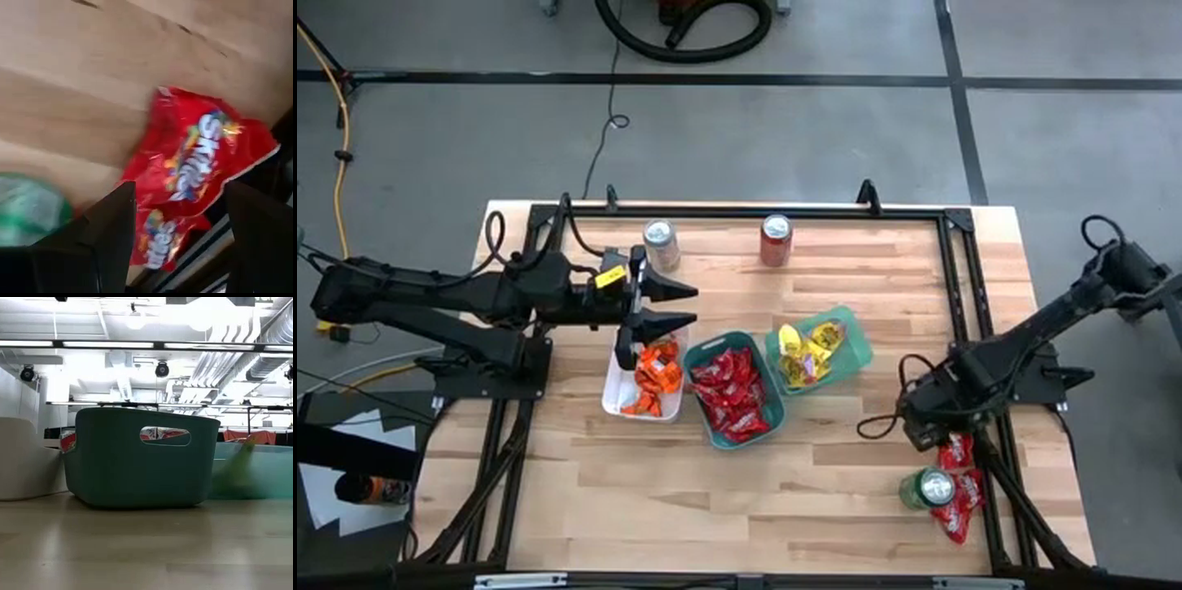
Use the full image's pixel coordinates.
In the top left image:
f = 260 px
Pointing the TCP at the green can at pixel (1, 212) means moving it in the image down.
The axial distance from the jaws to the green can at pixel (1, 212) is 0.018 m.
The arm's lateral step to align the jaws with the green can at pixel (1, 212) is 0.092 m left.
